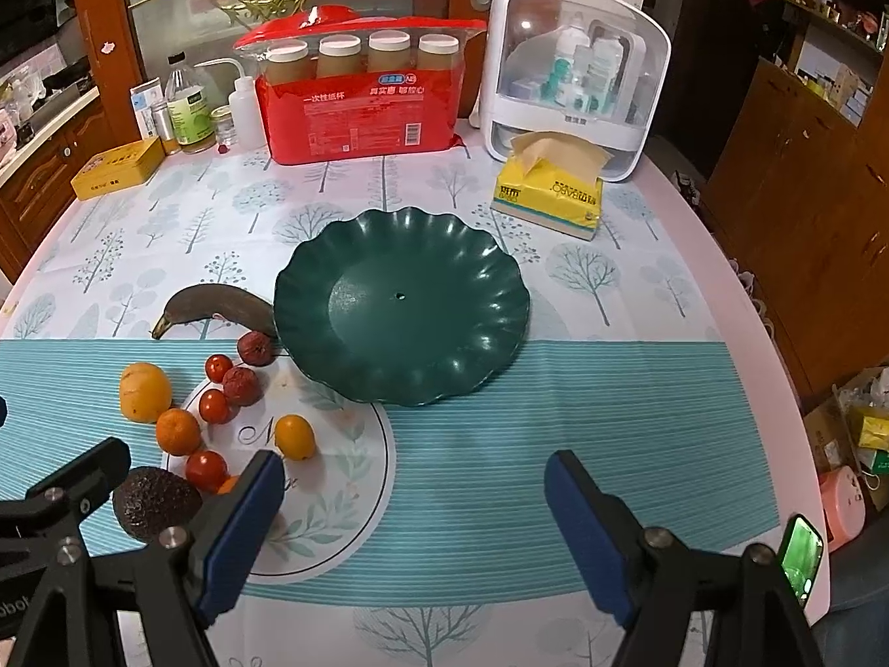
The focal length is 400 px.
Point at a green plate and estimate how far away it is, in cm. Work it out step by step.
Position in the image: (407, 305)
Endpoints: (275, 315), (529, 298)
Span in the image = √((529 − 275)² + (315 − 298)²) = 255 px
Actual span ≈ 23.7 cm
Distance from the camera = focal length × actual span / span in the image = 400 × 23.7 / 255 = 37.2 cm
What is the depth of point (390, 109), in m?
0.487
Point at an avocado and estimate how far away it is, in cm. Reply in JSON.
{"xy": [152, 500], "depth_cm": 22.4}
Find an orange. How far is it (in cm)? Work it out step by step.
Position in the image: (294, 438)
Endpoints: (290, 414), (298, 460)
Span in the image = √((298 − 290)² + (460 − 414)²) = 47 px
Actual span ≈ 3.5 cm
Distance from the camera = focal length × actual span / span in the image = 400 × 3.5 / 47 = 29.8 cm
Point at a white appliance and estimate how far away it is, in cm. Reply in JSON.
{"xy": [578, 63], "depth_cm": 44.3}
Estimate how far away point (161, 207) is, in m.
0.495
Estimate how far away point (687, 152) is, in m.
2.057
